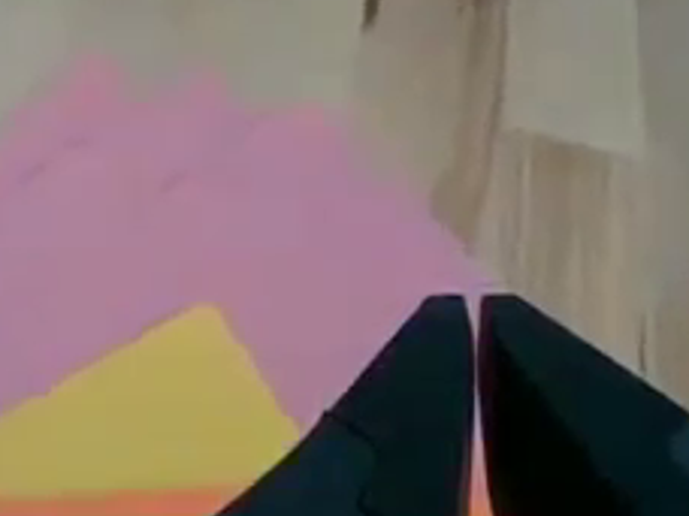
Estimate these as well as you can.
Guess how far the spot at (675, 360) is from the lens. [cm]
I'd estimate 26cm.
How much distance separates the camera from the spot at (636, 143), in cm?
Roughly 28cm.
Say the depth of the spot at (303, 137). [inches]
Close to 10in.
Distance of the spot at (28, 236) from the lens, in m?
The depth is 0.22m.
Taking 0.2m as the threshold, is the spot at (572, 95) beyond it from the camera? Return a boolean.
True
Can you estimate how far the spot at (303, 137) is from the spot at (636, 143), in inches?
The distance is about 4in.
